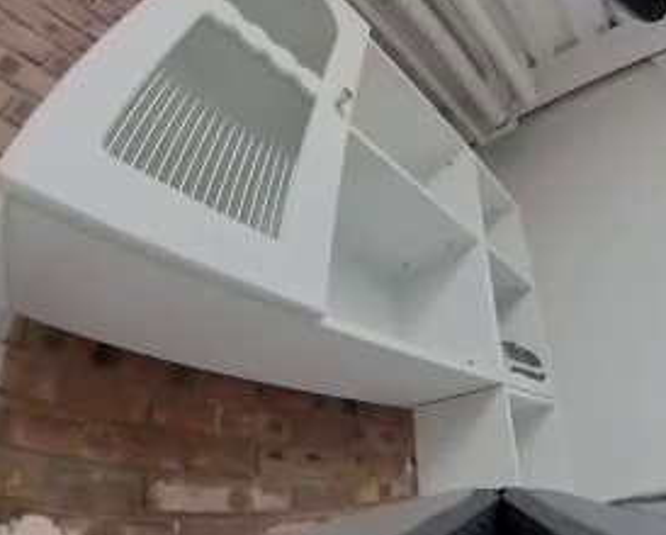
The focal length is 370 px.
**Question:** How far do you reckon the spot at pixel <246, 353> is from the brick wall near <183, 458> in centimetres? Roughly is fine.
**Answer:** 21

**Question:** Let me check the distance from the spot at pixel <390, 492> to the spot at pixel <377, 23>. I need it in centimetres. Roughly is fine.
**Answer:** 156

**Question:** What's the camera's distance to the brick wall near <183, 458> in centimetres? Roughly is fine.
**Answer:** 55

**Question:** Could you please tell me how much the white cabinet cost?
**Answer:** Sorry, I can't tell from the photo.

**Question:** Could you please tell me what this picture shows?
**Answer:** It shows a white cabinet with an open door and mostly empty shelves, seen at a tilt near a brick wall.

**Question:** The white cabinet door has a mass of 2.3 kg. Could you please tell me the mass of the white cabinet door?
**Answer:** The white cabinet door has a mass of 2.3 kg.

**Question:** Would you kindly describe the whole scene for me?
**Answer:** A white wall cabinet with a patterned glass-like door panel stands open, next to smaller open compartments, one of which holds a dark green item. Reddish-brown brickwork is visible below and at the upper left, with a plain pale wall on the right. White pipe-like or slatted shapes run across the top, and dark gripper parts show at the bottom edge.

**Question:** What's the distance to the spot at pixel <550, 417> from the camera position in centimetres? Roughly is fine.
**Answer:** 73

